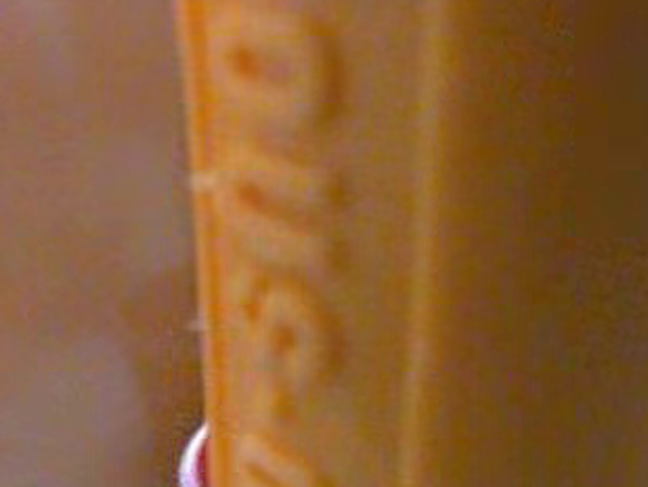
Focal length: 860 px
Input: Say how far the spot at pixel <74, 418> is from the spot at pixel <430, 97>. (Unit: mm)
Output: 912 millimetres
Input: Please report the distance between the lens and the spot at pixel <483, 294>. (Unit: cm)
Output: 5 centimetres
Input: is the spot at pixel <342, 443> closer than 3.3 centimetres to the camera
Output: no
